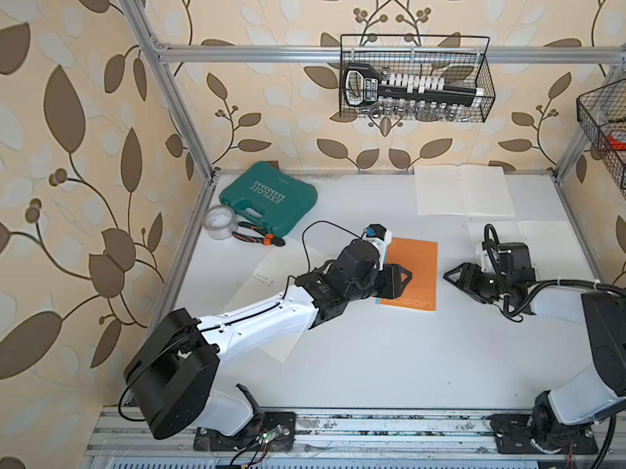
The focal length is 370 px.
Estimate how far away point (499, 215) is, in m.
1.108
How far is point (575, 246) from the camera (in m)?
1.045
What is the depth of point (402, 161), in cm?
123.4
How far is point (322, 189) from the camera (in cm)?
119.5
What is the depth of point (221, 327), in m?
0.469
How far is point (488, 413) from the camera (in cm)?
78.2
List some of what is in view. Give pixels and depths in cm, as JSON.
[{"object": "orange black pliers", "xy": [267, 239], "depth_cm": 105.3}, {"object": "clear tape roll", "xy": [220, 221], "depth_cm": 110.3}, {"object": "green plastic tool case", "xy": [262, 196], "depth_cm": 110.6}]
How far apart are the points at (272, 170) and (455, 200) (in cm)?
58.9
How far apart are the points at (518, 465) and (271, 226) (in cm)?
78.8
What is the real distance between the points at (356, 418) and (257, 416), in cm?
23.1
